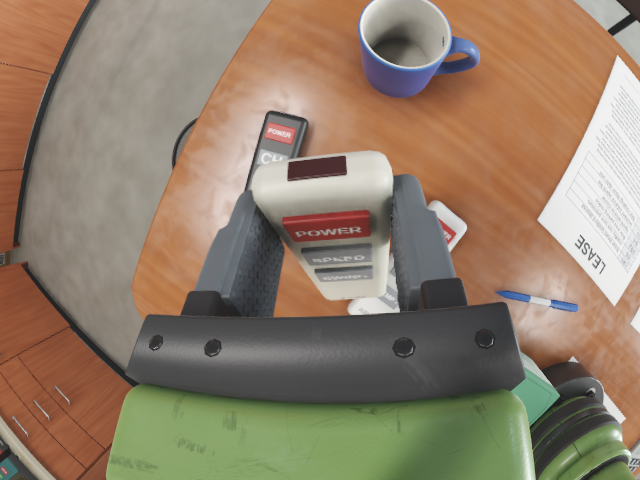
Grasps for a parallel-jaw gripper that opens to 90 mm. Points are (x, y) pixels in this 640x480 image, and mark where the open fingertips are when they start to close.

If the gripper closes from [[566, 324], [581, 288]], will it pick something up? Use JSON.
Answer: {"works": false, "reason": "off_balance"}

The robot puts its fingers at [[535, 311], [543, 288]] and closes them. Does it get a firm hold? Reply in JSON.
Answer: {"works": true}

